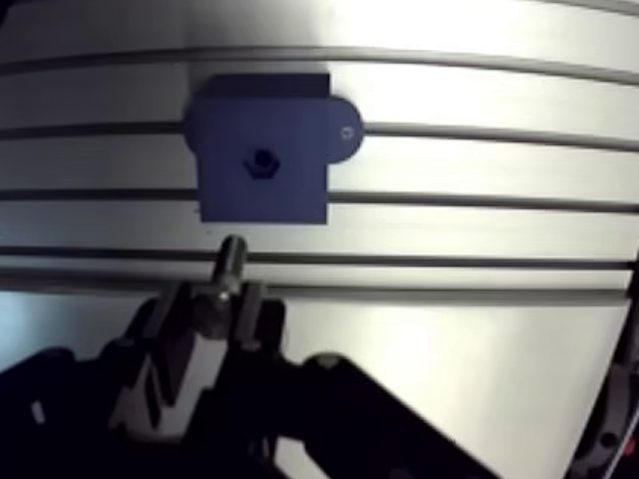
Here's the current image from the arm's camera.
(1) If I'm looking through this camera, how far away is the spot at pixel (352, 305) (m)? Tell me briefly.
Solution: Around 0.435 metres.
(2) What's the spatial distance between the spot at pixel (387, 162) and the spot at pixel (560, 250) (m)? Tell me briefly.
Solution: 0.154 metres or so.
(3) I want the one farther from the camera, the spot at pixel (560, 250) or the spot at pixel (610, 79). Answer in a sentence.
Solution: The spot at pixel (560, 250) is more distant.
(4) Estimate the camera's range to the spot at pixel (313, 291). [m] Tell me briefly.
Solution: 0.439 metres from the camera.
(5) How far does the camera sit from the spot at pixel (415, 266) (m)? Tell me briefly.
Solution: Close to 0.431 metres.
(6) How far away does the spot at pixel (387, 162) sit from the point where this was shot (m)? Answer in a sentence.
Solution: The depth is 0.392 metres.
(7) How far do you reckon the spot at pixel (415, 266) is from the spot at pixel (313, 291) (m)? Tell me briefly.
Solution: Around 0.079 metres.
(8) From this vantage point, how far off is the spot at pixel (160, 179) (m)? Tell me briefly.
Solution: 0.401 metres.
